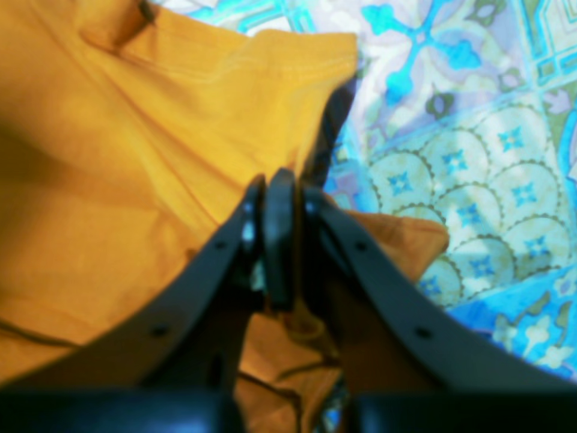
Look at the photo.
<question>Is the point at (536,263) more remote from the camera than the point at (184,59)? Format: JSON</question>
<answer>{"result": true}</answer>
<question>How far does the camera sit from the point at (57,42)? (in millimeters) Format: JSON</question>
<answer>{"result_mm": 137}</answer>
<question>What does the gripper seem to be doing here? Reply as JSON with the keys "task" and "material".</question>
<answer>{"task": "handling a crumpled item", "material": "cloth"}</answer>
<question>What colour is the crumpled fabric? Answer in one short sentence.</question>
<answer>The crumpled fabric is a yellowish orange.</answer>
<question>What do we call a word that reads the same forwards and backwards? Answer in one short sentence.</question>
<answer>It is called a palindrome.</answer>
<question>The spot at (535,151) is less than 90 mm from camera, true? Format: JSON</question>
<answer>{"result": false}</answer>
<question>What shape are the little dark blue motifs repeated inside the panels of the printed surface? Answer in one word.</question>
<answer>Stars</answer>
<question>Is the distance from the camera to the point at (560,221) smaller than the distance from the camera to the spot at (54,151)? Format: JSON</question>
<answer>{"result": false}</answer>
